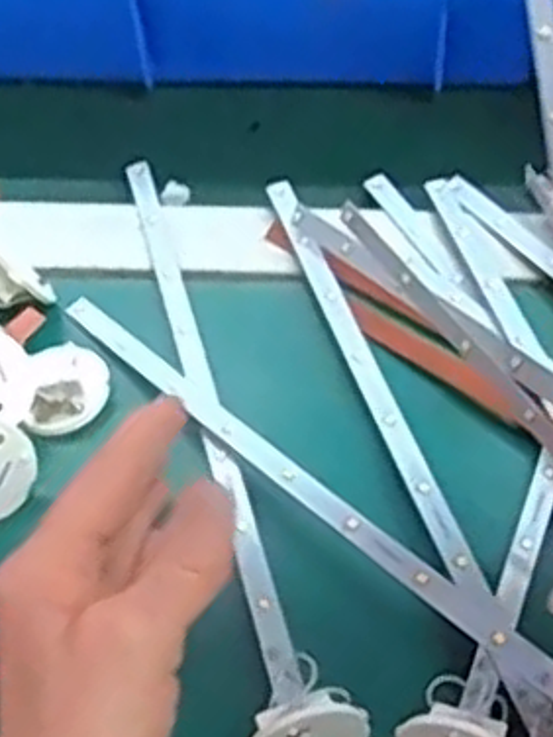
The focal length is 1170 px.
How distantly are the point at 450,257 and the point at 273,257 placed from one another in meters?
0.074

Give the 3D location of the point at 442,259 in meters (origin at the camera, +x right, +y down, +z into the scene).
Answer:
(0.070, -0.045, 0.495)

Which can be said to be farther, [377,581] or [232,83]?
[232,83]

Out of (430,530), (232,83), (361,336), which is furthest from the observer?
(232,83)

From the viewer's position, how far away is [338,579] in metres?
0.424

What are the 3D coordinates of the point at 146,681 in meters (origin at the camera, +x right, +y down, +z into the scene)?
(-0.033, 0.080, 0.297)

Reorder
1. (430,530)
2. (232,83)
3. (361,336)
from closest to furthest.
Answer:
(430,530)
(361,336)
(232,83)

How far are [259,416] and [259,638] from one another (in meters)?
0.103

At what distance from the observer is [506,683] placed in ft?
1.176

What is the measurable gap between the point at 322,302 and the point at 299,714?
19.1cm

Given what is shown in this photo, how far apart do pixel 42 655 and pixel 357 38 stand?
353 mm

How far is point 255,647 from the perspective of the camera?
375 millimetres

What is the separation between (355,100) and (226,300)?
0.475 feet

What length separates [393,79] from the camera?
1.882 feet

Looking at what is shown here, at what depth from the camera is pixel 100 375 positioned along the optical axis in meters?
0.458

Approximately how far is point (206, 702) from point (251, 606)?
0.034 m

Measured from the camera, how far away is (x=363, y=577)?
424 millimetres

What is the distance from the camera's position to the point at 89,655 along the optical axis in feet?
0.970

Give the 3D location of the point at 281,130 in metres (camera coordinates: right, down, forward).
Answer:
(0.003, -0.112, 0.572)

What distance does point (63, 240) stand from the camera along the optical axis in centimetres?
51.3

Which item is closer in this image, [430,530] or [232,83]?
[430,530]

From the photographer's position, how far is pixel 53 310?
1.601 ft
